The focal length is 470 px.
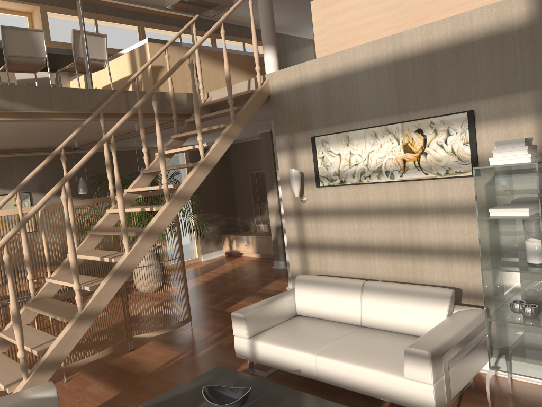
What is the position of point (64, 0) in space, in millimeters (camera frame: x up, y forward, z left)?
(3404, 7872, 3466)

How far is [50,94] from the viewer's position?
14.0ft

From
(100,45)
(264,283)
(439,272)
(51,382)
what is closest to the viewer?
(51,382)

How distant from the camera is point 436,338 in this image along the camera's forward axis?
9.50 feet

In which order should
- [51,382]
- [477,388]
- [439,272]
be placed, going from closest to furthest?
[51,382]
[477,388]
[439,272]

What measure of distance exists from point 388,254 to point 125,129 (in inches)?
156

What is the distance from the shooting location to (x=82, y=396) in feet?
13.1

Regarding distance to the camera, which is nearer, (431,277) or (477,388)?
(477,388)

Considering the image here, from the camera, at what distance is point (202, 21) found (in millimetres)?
9969

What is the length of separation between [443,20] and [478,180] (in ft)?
4.48

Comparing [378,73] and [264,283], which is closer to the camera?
[378,73]

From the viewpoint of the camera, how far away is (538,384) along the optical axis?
10.9 feet

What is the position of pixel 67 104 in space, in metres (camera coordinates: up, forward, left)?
(0.92, 4.38, 1.90)

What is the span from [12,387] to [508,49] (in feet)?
13.2

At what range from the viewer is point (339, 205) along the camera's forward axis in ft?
14.4

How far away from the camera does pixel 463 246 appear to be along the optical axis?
363 cm

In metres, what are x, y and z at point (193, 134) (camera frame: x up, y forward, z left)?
(0.71, 4.83, 0.79)

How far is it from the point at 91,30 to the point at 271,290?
215 inches

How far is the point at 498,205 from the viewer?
10.3 ft

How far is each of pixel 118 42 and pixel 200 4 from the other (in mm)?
2136

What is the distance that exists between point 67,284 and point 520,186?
11.2 feet

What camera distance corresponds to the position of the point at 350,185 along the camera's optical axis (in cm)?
428

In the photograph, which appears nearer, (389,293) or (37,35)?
(389,293)
